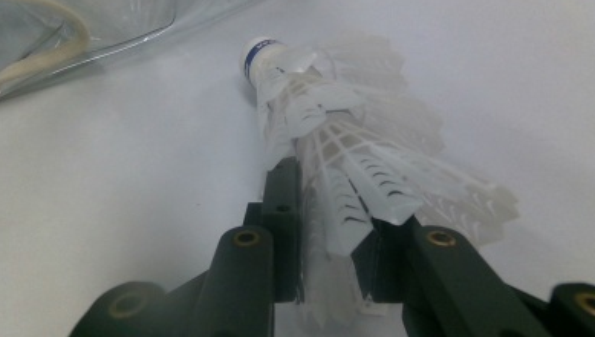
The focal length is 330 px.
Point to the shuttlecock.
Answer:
[329, 127]

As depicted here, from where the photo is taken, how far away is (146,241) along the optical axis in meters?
0.130

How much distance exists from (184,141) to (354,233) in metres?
0.110

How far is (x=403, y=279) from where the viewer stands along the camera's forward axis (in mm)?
73

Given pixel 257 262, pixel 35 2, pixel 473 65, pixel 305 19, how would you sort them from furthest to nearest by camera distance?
1. pixel 305 19
2. pixel 473 65
3. pixel 35 2
4. pixel 257 262

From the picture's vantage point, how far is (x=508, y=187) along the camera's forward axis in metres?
0.137

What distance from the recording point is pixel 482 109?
0.533 ft

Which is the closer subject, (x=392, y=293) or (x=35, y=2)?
(x=392, y=293)

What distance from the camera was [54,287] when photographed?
0.397 ft

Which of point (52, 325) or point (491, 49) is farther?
point (491, 49)

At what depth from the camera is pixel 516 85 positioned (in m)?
0.171

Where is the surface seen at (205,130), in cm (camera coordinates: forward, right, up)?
(16.2, -4.5, 1.8)

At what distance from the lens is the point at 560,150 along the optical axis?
0.147m

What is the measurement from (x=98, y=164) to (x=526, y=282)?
0.181 meters

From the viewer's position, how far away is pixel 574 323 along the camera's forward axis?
51mm

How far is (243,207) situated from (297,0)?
0.156m

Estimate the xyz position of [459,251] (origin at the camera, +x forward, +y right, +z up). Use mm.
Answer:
(63, 31, -16)

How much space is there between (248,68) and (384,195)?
4.08 inches
